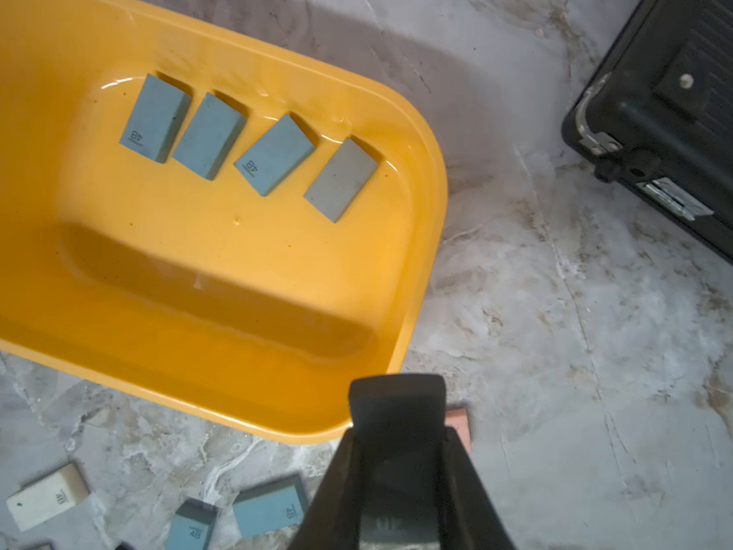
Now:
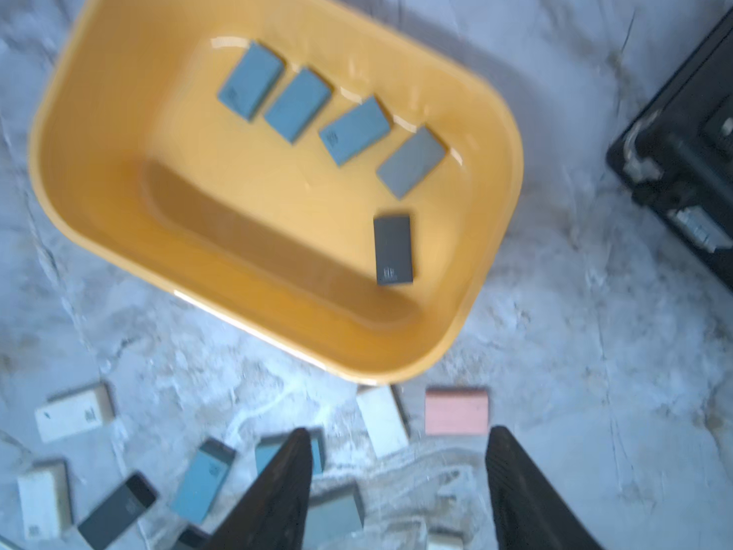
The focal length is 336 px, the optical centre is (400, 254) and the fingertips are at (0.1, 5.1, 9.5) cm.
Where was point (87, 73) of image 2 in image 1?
out of view
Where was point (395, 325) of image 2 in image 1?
[352, 357]
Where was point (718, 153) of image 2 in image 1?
[679, 115]
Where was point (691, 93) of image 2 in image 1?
[640, 49]
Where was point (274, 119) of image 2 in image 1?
[186, 156]
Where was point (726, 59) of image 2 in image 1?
[676, 2]
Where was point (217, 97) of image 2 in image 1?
[121, 143]
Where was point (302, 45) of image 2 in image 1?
[203, 72]
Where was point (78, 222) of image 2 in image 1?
out of view
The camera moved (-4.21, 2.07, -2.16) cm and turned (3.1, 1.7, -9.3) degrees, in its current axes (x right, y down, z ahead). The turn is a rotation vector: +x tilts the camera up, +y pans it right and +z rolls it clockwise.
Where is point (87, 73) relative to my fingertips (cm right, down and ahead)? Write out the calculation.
Same point in image 1: out of view, so can't triangulate
Depth by eye ≈ 18.3 cm
Right of the camera ≈ -17.1 cm
Down from the camera ≈ -9.2 cm
From the fingertips = (right, down, depth) − fingertips = (-17.1, -9.2, 18.3) − (0.1, 5.1, 9.5) = (-17.2, -14.3, 8.8) cm
Between the fingers? no
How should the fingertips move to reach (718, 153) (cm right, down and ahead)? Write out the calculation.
Same point in image 1: (679, 115)
Lens distortion: small
Without the rotation = (679, 115) rotated by (-3.1, -1.7, 9.3) degrees = (675, 183)
Parallax in x = 675 − 718 = -43 px
Pixels from centre = 675 − 400 = 275 px
Depth = (focal length × move right − pixels from centre × move ahead) ÷ parallax = (336 × (-4.21) − 275 × (-2.16)) ÷ (-43) = (-1414.56 − (-594)) ÷ (-43) = -820.56 ÷ (-43) = 19.1 cm
Right of the camera ≈ 18.1 cm
Down from the camera ≈ -5.3 cm
From the fingertips = (right, down, depth) − fingertips = (18.1, -5.3, 19.1) − (0.1, 5.1, 9.5) = (18.0, -10.4, 9.6) cm
Between the fingers? no
